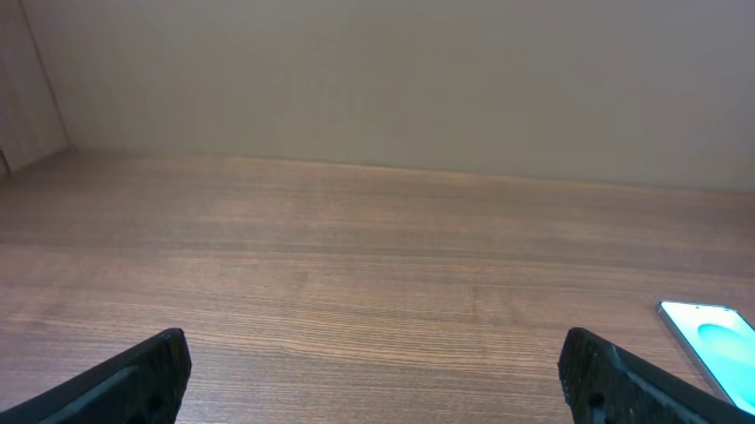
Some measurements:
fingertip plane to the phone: 18.6 centimeters.
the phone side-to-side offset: Right: 30.1 centimeters.
